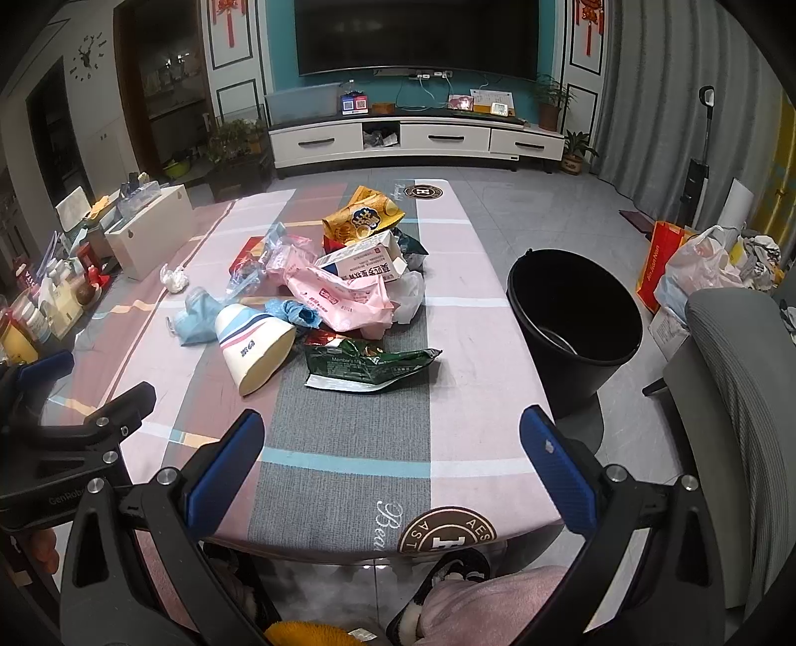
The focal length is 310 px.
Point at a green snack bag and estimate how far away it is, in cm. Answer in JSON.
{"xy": [344, 364], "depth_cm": 29.8}
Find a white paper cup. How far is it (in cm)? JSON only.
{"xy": [255, 342], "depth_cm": 29.1}
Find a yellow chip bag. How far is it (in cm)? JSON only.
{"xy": [371, 211], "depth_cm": 41.8}
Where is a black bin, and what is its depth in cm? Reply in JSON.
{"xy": [578, 319], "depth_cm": 46.4}
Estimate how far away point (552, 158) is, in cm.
180.4
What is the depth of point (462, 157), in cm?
185.5
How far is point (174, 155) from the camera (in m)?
2.29
